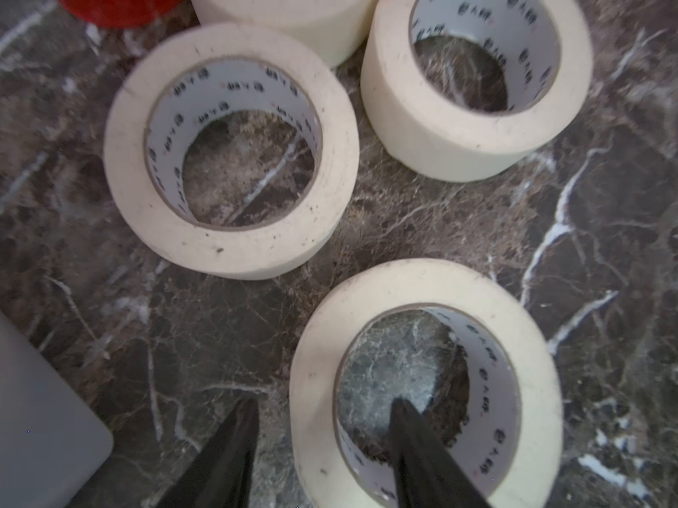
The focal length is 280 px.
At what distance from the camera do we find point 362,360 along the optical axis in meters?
0.149

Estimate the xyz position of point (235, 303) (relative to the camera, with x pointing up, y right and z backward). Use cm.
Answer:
(-2.4, -5.4, -14.6)

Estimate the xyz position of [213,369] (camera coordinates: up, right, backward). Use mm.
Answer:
(-54, -63, -140)

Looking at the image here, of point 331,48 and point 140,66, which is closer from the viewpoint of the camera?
point 140,66

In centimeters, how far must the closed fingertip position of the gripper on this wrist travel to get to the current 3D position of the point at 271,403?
5.8

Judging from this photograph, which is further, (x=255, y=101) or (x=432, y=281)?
(x=255, y=101)

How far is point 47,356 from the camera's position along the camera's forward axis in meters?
0.132

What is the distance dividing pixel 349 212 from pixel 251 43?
0.288 ft

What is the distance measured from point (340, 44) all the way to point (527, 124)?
3.97 inches

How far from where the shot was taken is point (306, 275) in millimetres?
152

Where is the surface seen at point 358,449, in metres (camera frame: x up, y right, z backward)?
(-0.090, 0.009, -0.141)

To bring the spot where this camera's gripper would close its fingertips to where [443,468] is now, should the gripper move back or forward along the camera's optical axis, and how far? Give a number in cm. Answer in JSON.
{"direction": "back", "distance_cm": 2.9}

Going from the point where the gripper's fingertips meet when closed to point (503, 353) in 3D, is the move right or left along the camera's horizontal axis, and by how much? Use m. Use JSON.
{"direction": "right", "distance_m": 0.074}

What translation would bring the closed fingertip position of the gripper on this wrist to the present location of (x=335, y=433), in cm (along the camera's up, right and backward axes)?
(-1.4, 0.3, -1.4)

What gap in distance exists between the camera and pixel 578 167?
0.180m

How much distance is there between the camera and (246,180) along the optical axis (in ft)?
0.507

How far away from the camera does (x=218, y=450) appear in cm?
6.9

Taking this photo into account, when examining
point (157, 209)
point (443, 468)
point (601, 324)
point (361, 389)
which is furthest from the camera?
point (601, 324)

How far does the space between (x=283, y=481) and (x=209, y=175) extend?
0.151m

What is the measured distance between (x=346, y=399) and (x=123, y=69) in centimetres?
20.9

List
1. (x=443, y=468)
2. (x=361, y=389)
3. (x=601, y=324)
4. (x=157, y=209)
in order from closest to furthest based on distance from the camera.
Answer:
1. (x=443, y=468)
2. (x=157, y=209)
3. (x=361, y=389)
4. (x=601, y=324)

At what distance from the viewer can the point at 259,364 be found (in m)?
0.143

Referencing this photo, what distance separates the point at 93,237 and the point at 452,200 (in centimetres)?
19.5

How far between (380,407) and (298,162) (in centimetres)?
13.0

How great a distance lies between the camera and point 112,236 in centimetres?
14.3

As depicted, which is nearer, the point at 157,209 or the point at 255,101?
the point at 157,209

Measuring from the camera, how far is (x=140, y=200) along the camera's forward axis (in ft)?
0.373
